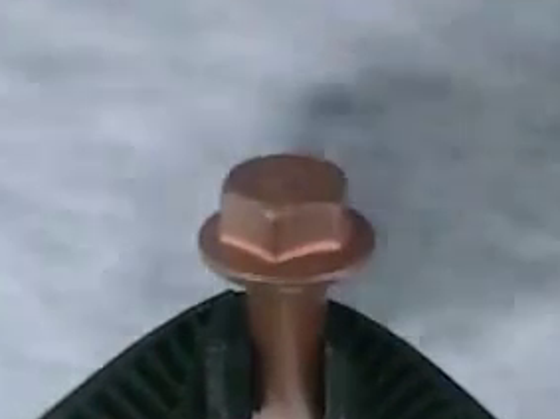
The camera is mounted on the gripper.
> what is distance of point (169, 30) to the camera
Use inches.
4.4 in
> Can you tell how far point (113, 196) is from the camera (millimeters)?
124 mm
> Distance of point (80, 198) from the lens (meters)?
0.125 m
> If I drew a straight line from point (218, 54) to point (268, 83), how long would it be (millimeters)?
7 mm
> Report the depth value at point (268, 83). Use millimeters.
115 mm
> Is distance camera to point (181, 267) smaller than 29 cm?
yes
